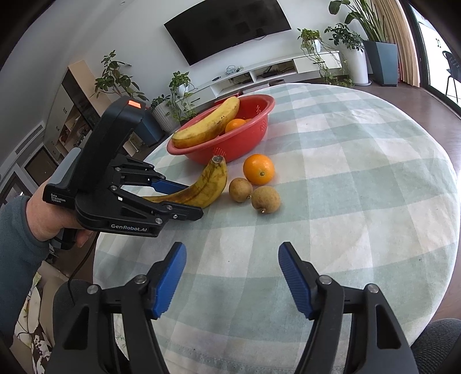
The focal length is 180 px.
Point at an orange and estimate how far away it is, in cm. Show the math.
Pixel: (258, 167)
Edges: (245, 176), (272, 162)
Size in the image = sqrt((272 - 245)^2 + (176 - 162)^2) = 30 px
Physical size ≈ 3.4 cm
Distance from the camera = focal length * physical size / size in the image = 180 * 3.4 / 30 = 20.4 cm
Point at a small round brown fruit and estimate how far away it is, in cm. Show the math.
Pixel: (264, 198)
Edges: (251, 199), (280, 199)
Size in the image = 280 - 251 = 29 px
Physical size ≈ 2.8 cm
Distance from the camera = focal length * physical size / size in the image = 180 * 2.8 / 29 = 17.4 cm
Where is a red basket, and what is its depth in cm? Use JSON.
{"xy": [232, 144], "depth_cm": 22.7}
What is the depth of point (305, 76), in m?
1.635
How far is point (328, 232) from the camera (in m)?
0.132
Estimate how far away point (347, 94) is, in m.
0.277
